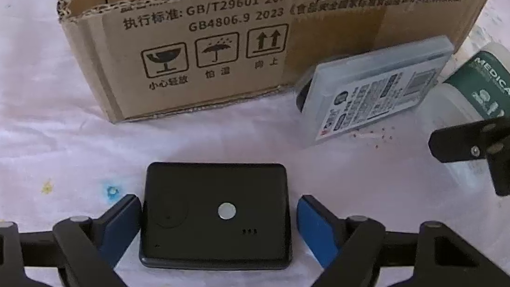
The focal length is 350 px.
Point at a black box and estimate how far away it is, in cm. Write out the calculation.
Pixel: (216, 216)
Endpoints: (215, 270), (216, 163)
Size in pixels = sqrt((216 - 215)^2 + (270 - 163)^2) = 107 px
Physical size ≈ 4.9 cm
Distance = focal length * physical size / size in pixels = 350 * 4.9 / 107 = 16.0 cm
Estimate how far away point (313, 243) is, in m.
0.12
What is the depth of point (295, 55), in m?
0.17
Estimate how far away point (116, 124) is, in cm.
18.5
